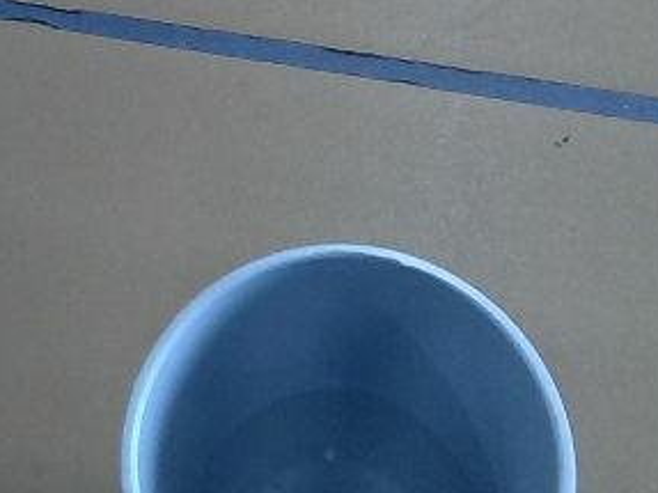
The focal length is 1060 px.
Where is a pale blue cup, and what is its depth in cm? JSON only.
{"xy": [347, 450], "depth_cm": 26.4}
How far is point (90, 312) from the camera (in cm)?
31.3
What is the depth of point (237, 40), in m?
0.362
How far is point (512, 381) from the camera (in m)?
0.197
